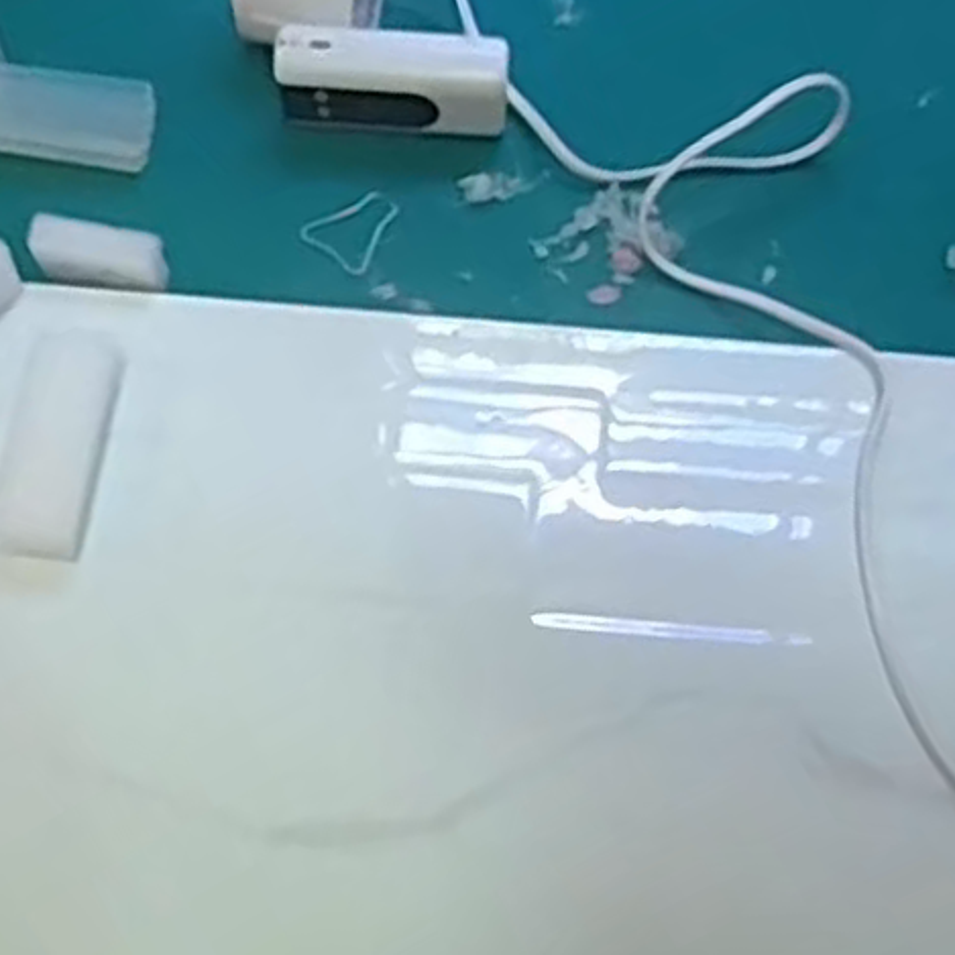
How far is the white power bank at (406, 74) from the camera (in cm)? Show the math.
Endpoints: (273, 73), (508, 89)
Physical size ≈ 10.0 cm
Apparent size = sqrt((508 - 273)^2 + (89 - 73)^2) = 236 px
Focal length ≈ 1280 px
Distance from the camera = focal length * physical size / apparent size = 1280 * 10.0 / 236 = 54.2 cm
